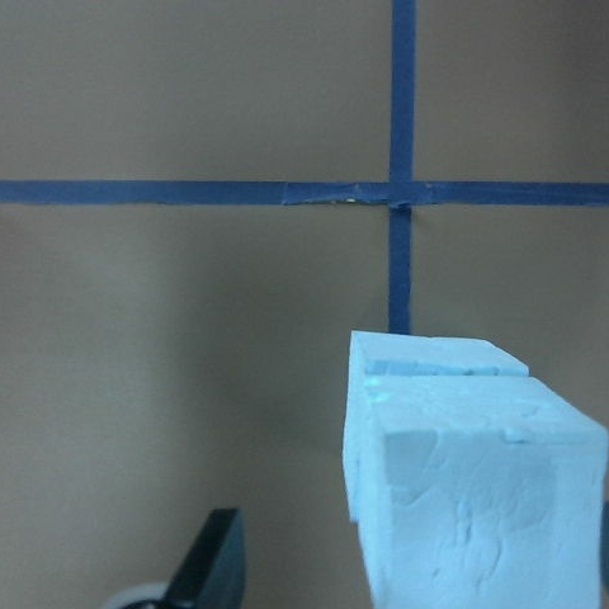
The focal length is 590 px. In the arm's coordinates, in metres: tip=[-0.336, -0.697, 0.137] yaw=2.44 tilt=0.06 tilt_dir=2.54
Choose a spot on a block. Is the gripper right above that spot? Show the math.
Block: at (484, 468)
Spot straight below the gripper: (418, 517)
Gap right in the image: about 0.015 m
Gap up in the image: about 0.019 m
Image right, in the arm's axes = (cos(yaw), sin(yaw)) = (cos(2.44), sin(2.44)) = (-0.764, 0.645)
Image up, in the arm's axes = (-sin(yaw), cos(yaw)) = (-0.645, -0.764)
Move = gap right * image right + gap up * image up = 0.015 * (-0.764, 0.645) + 0.019 * (-0.645, -0.764) = (-0.024, -0.005) m
New position = tip + move = (-0.336, -0.697) + (-0.024, -0.005) = (-0.360, -0.702) m
Length of the move = sqrt((-0.024)^2 + (-0.005)^2) = 0.025 m
Lined up (within 0.02 m)? 0.025 >= 0.02, so no
